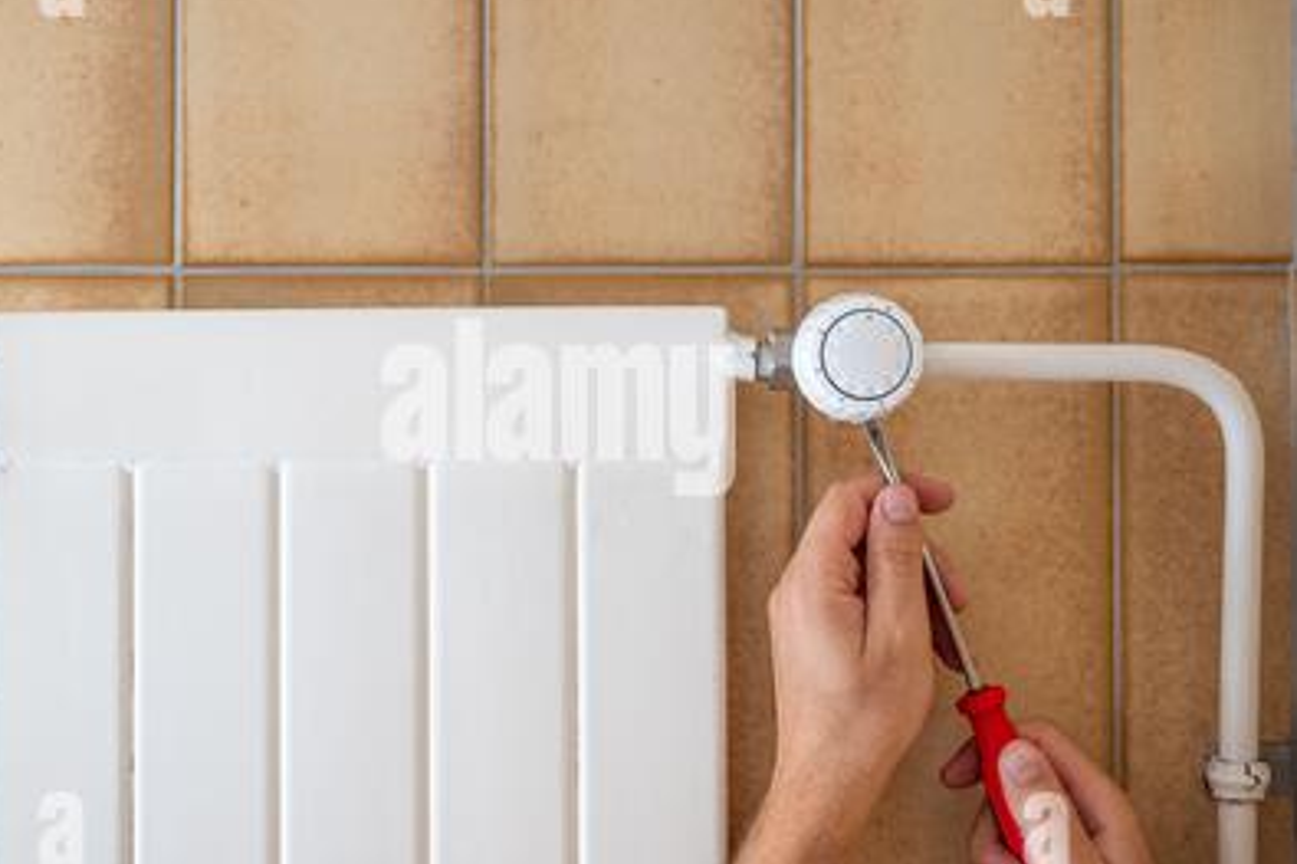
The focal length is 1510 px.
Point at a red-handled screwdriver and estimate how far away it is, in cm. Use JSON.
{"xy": [976, 691], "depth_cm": 60.7}
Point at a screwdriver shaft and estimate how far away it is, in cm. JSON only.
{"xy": [927, 560], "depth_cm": 60.2}
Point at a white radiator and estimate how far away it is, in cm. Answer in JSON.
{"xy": [356, 606], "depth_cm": 59.7}
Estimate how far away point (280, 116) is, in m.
0.67
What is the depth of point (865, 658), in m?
0.59
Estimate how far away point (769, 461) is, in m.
0.66
